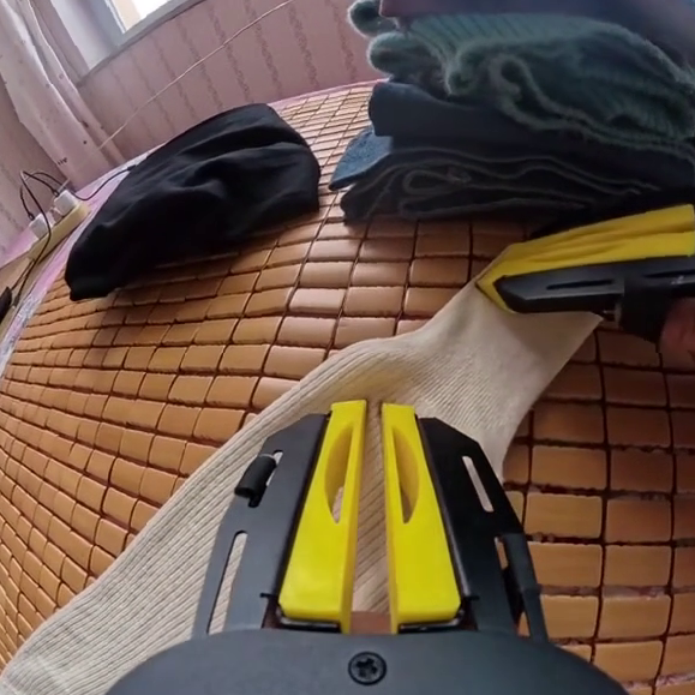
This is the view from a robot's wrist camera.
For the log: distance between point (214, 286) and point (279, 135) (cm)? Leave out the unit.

22.2

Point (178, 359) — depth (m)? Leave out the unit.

0.271

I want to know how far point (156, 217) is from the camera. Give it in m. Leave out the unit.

0.293

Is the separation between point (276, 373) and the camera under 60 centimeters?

yes

